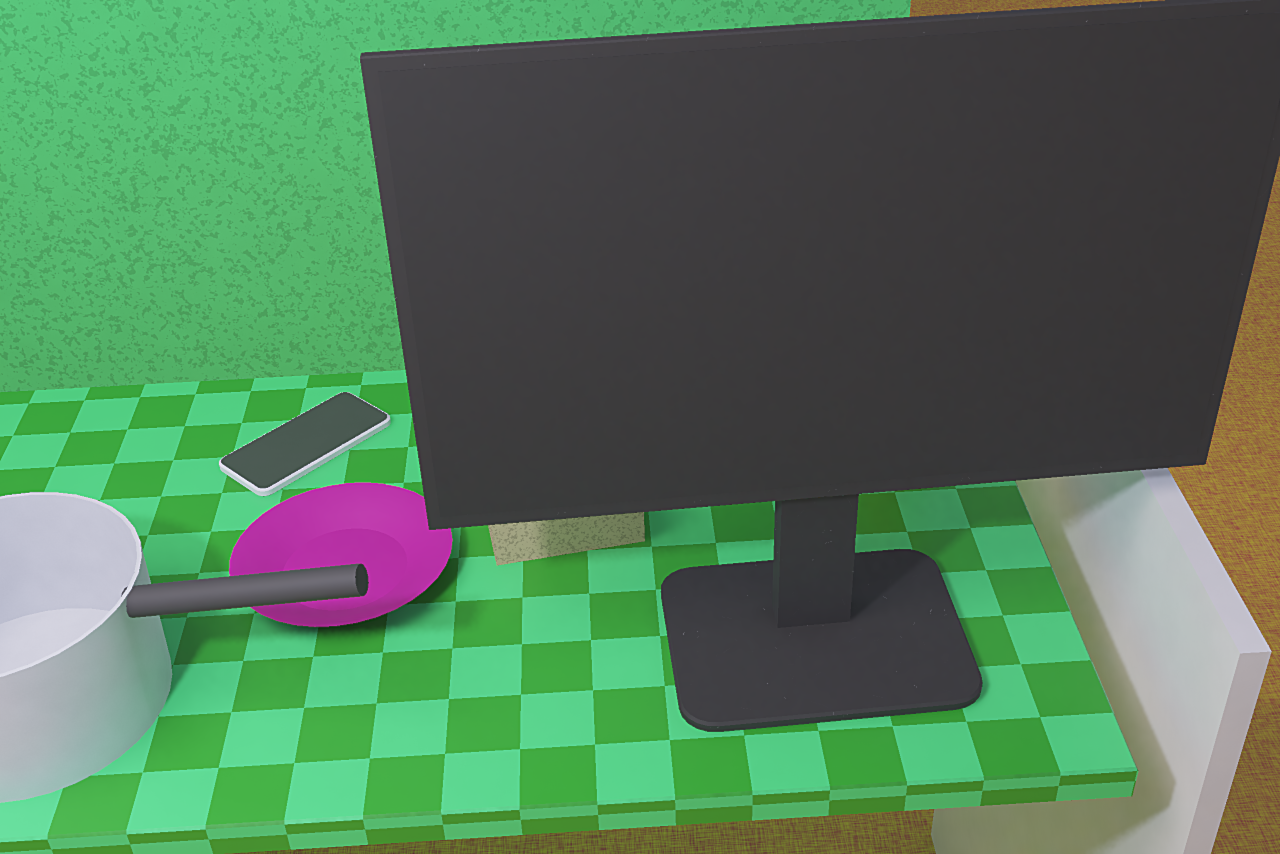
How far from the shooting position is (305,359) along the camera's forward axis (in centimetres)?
183.6

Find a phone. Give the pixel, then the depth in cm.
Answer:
(304, 443), 132.9 cm

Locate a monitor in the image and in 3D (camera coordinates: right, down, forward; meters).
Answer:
(821, 296), at (0.115, -0.082, 0.937)

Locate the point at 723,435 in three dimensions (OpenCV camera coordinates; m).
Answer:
(0.056, 0.006, 0.993)

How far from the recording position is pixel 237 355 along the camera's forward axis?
1.83 meters

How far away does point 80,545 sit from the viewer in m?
1.13

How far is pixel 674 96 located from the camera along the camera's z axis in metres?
0.85

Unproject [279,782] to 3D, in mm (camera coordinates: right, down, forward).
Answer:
(-248, 244, 1020)

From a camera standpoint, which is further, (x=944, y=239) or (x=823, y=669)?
(x=823, y=669)

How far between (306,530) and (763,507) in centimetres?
38.1

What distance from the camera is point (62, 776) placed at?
101.6 centimetres

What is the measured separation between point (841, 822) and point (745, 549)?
84.8cm

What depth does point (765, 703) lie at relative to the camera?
1053 mm

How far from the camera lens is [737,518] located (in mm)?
1237

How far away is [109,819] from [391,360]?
0.91 m

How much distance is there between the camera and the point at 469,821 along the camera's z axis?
1.00 metres

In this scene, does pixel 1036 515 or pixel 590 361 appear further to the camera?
pixel 1036 515

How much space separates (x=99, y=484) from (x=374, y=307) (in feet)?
1.82

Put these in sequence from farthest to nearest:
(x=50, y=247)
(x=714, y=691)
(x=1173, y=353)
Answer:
(x=50, y=247) > (x=714, y=691) > (x=1173, y=353)
